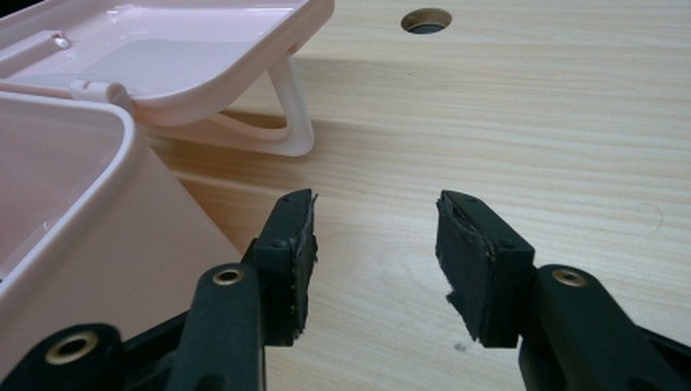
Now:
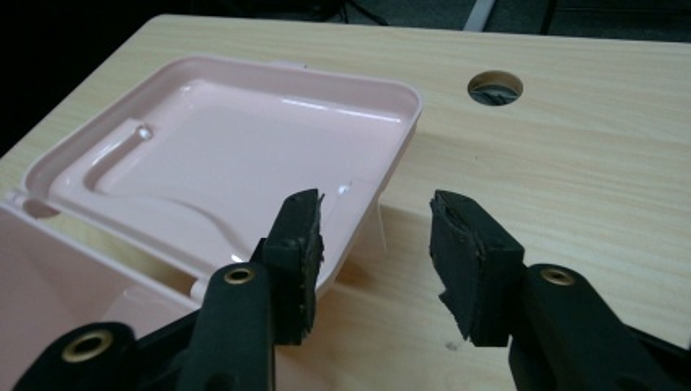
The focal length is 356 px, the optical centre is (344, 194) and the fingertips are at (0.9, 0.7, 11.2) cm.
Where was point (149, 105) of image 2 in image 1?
[69, 21]
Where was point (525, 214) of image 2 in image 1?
[455, 112]
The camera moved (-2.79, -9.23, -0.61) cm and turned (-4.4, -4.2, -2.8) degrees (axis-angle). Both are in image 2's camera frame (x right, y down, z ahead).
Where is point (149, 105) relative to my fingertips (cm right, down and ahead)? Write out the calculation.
Match in image 1: (69, 21)
Lens distortion: small
Corrected for the turn = (69, 21) rotated by (4.4, 4.2, 2.8) degrees = (107, -17)
Shift in y = -17 − 105 = -122 px
Pixels from centre = -17 − 194 = -211 px
Depth = (focal length × move down − pixels from centre × move ahead) ÷ shift = (356 × (-9.23) − (-211) × (-0.61)) ÷ (-122) = (-3285.88 − 128.71) ÷ (-122) = -3414.59 ÷ (-122) = 28.0 cm
Right of the camera ≈ -15.6 cm
Down from the camera ≈ -7.1 cm
Offset = (right, down, depth) − fingertips = (-15.6, -7.1, 28.0) − (0.9, 0.7, 11.2) = (-16.5, -7.8, 16.8) cm
Between the fingers? no
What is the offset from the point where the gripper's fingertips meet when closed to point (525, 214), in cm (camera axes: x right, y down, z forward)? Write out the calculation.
Match in image 1: (455, 112)
Lens distortion: small
Corrected for the turn = (455, 112) rotated by (4.4, 4.2, 2.8) degrees = (492, 86)
Shift in y = 86 − 214 = -128 px
Pixels from centre = 86 − 194 = -108 px
Depth = (focal length × move down − pixels from centre × move ahead) ÷ shift = (356 × (-9.23) − (-108) × (-0.61)) ÷ (-128) = (-3285.88 − 65.88) ÷ (-128) = -3351.76 ÷ (-128) = 26.2 cm
Right of the camera = (x − centre x) × depth ÷ focal length = (525 − 344) × 26.2 ÷ 356 = 13.3 cm
Down from the camera = (y − centre y) × depth ÷ focal length = (214 − 194) × 26.2 ÷ 356 = 1.5 cm
Offset = (right, down, depth) − fingertips = (13.3, 1.5, 26.2) − (0.9, 0.7, 11.2) = (12.4, 0.8, 15.0) cm
Between the fingers? no
